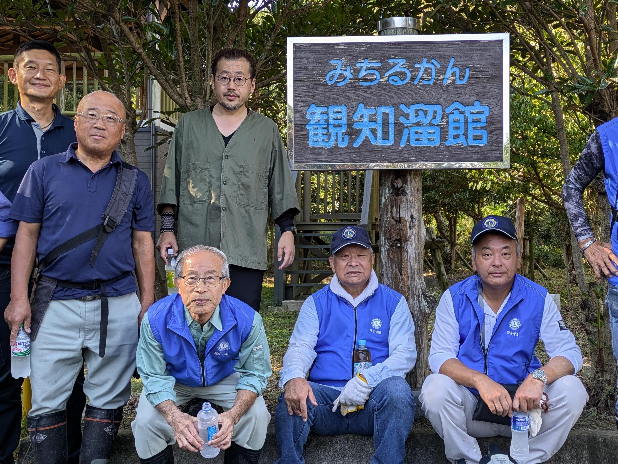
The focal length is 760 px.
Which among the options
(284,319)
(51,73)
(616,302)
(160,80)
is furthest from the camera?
(284,319)

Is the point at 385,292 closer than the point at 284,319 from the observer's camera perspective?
Yes

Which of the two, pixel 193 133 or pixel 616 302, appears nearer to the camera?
pixel 616 302

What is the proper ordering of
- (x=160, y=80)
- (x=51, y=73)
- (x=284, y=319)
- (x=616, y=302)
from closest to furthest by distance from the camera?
(x=616, y=302) → (x=51, y=73) → (x=160, y=80) → (x=284, y=319)

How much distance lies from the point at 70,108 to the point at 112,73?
5.79 m

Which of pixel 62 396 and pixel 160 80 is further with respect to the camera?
pixel 160 80

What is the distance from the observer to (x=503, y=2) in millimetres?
4739

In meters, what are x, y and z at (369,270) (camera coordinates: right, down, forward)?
(0.31, 0.20, 3.89)

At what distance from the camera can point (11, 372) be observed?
3.74 m

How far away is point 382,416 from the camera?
143 inches

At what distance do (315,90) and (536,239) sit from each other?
1276cm

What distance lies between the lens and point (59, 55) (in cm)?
413

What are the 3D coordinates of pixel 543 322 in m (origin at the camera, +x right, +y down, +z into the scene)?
(1.15, 0.44, 3.69)

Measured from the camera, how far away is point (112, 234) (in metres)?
3.73

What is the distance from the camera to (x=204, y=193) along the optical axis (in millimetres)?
4133

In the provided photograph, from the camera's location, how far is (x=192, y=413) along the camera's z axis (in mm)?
3670

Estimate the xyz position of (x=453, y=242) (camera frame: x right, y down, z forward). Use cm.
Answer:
(270, 18, 1405)

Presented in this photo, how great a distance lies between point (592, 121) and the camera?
18.1ft

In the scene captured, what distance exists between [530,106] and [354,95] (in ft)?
19.0

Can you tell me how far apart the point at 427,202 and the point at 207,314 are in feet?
30.7

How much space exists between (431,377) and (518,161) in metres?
5.99

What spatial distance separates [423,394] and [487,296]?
58 cm

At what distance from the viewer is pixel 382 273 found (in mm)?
4364
